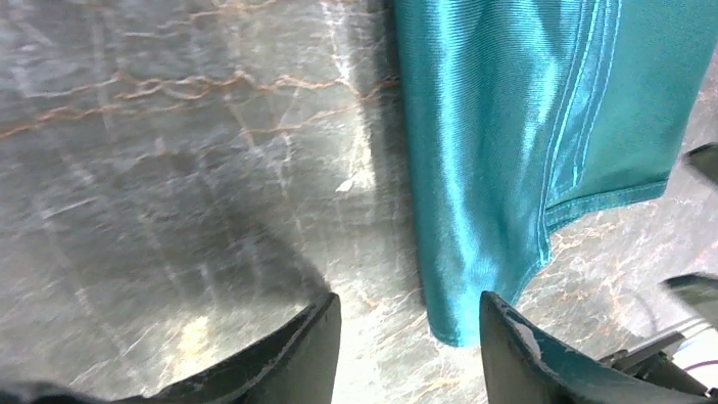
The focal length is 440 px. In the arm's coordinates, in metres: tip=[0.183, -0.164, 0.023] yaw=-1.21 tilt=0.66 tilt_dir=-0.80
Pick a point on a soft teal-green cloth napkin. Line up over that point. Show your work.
Soft teal-green cloth napkin: at (552, 84)
Spot straight below the gripper: (380, 275)
Gap right in the image ≈ 0.062 m
Gap up in the image ≈ 0.061 m
Image right, in the arm's axes = (cos(yaw), sin(yaw)) = (cos(-1.21), sin(-1.21)) = (0.353, -0.936)
Image up, in the arm's axes = (-sin(yaw), cos(yaw)) = (0.936, 0.353)
Move = gap right × image right + gap up × image up = 0.062 × (0.353, -0.936) + 0.061 × (0.936, 0.353) = (0.079, -0.036) m
Target = tip + move = (0.183, -0.164) + (0.079, -0.036) = (0.262, -0.200) m
Length of the move = √(0.079² + (-0.036)²) = 0.087 m
Lined up before moving (within 0.02 m)? 0.087 ≥ 0.02, so no
